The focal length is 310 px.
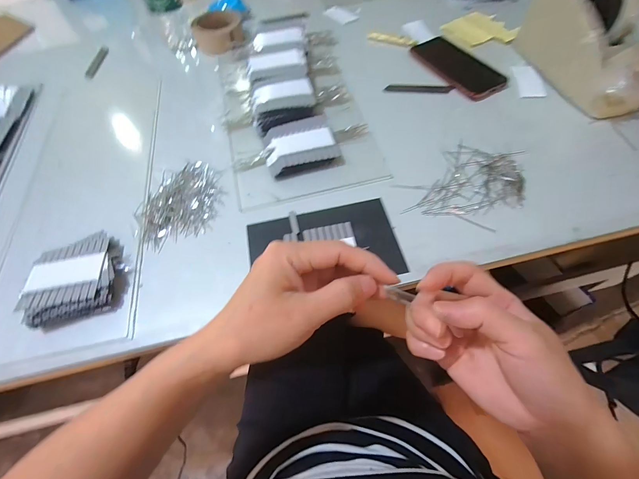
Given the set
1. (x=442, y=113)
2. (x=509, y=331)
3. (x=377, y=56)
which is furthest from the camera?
(x=377, y=56)

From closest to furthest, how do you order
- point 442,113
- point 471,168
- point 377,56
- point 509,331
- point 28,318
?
point 509,331 → point 28,318 → point 471,168 → point 442,113 → point 377,56

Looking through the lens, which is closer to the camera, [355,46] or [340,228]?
[340,228]

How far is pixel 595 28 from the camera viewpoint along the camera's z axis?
0.41 meters

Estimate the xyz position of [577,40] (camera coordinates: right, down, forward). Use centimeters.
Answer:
(36.1, -27.9, 43.5)

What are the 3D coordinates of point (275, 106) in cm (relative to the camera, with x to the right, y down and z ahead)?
(-6.2, -18.7, 43.1)

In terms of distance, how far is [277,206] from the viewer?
1.280 ft

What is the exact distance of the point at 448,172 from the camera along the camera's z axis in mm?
404

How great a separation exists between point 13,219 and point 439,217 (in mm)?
539

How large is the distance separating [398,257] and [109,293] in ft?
1.04

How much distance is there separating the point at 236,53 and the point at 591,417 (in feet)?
2.14

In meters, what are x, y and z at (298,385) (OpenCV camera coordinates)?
(-0.031, 0.224, 0.470)

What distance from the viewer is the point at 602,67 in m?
0.41

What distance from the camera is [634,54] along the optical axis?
1.226ft

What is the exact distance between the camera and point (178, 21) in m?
0.55

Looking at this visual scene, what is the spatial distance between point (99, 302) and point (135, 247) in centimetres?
7.3

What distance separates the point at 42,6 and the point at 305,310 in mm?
1099

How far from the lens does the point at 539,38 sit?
0.49 meters

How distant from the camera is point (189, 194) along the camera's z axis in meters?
0.40

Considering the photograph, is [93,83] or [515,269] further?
[515,269]

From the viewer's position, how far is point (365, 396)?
47.8cm

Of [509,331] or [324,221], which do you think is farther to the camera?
[324,221]

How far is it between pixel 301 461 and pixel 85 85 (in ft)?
2.27
